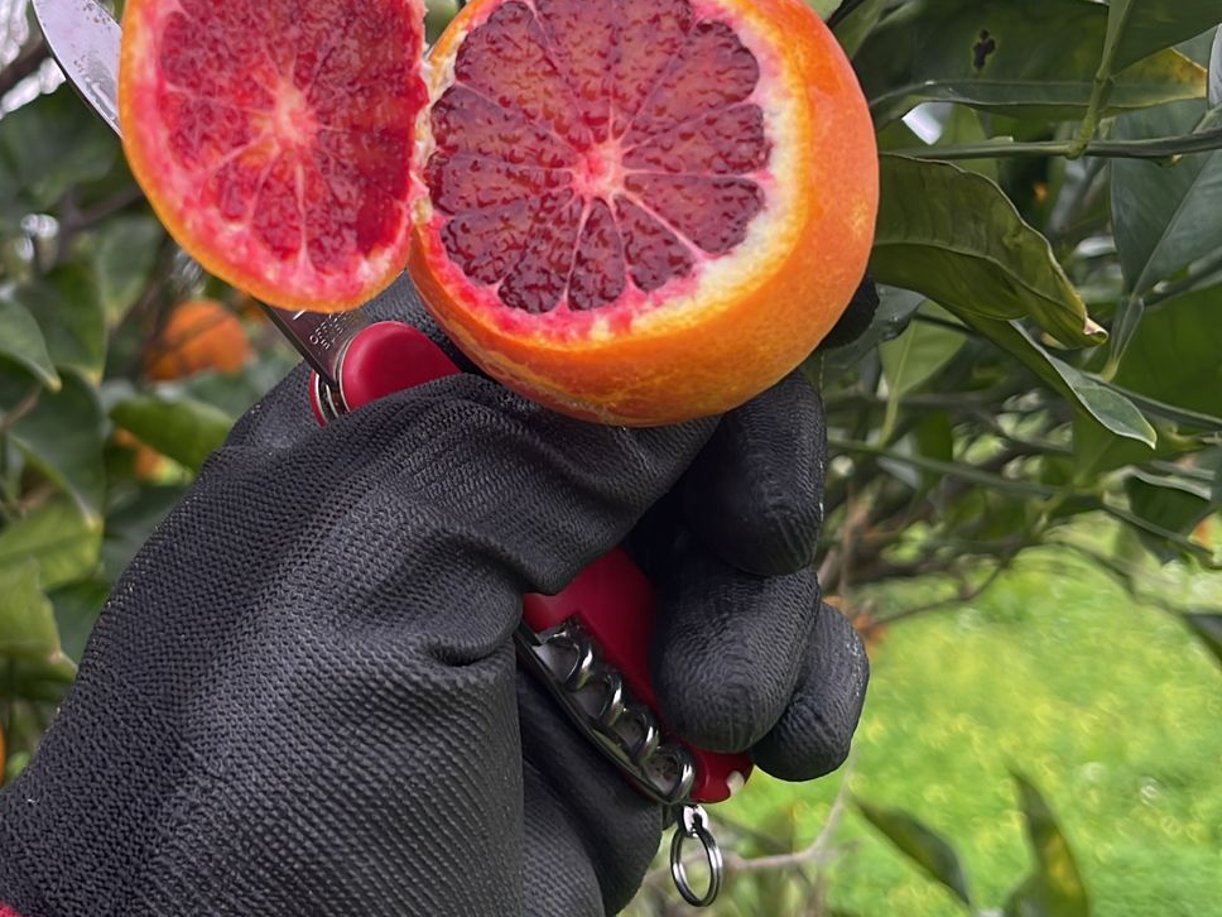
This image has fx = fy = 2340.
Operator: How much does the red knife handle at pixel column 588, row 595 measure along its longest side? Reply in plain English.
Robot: The maximum extent of the red knife handle at pixel column 588, row 595 is roughly 10.1 centimeters.
